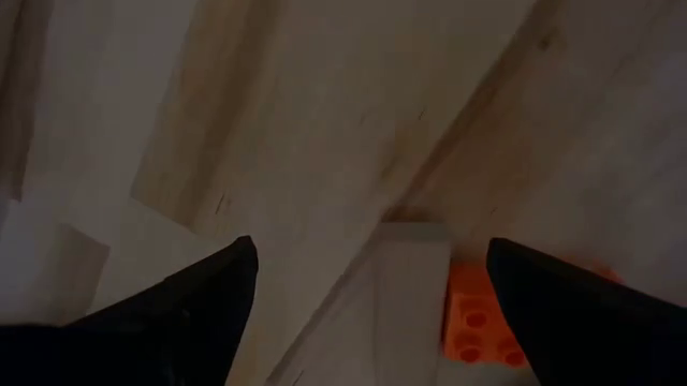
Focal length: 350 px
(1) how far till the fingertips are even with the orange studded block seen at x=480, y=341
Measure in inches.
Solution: Roughly 0.2 in.
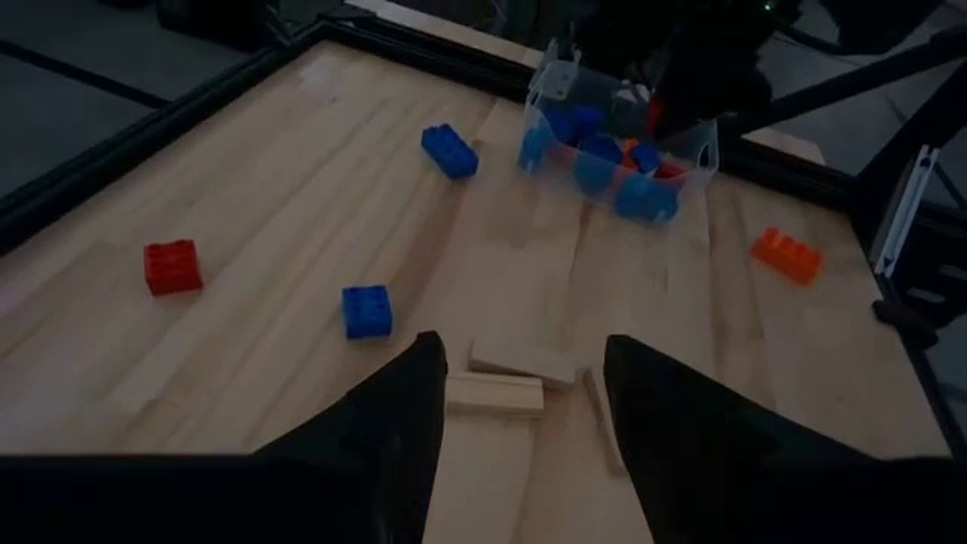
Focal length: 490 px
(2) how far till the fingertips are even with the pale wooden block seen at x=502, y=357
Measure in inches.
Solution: Roughly 8.3 in.
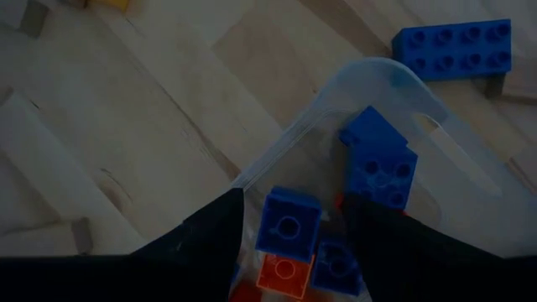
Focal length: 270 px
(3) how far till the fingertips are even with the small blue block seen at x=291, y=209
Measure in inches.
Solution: Roughly 1.5 in.
